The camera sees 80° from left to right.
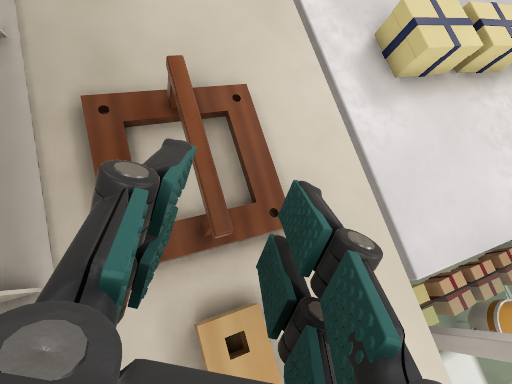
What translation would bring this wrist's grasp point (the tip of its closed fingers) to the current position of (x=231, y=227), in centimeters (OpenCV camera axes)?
(-0.8, 1.3, 11.6)

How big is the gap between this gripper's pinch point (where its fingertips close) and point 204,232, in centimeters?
15.3

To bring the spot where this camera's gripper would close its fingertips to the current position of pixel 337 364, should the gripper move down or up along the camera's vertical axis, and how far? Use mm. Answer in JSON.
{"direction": "down", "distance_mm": 25}

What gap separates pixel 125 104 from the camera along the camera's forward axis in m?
0.308

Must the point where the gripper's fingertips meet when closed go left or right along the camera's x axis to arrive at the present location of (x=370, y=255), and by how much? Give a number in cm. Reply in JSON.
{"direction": "right", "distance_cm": 4.5}

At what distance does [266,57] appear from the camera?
1.313ft

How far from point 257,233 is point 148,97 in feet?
0.594

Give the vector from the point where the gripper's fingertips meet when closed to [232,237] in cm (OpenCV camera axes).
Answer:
(-1.1, 2.9, 16.9)

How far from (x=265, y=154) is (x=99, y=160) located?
0.544 feet

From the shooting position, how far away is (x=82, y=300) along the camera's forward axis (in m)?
0.047

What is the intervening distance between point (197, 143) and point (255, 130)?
103 mm

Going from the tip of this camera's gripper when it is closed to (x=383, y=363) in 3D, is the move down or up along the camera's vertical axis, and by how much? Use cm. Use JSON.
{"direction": "down", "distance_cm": 1.7}

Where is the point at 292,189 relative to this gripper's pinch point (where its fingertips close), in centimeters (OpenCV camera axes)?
(2.8, -1.7, 0.8)

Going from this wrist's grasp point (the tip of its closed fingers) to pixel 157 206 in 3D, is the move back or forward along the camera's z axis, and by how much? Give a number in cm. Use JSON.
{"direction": "back", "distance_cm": 3.6}

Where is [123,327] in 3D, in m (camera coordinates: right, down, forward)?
(-0.111, 0.114, 0.256)

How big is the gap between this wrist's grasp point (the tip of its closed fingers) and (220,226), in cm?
11.5

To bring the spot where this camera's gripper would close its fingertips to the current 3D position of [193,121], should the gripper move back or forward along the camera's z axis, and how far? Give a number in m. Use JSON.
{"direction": "forward", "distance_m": 0.136}

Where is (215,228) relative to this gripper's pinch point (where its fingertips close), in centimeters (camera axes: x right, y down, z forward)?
(-2.0, 1.3, 11.2)

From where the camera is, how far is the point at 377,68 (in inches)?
19.27

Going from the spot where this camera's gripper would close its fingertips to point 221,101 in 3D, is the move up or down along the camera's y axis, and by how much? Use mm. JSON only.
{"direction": "up", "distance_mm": 118}
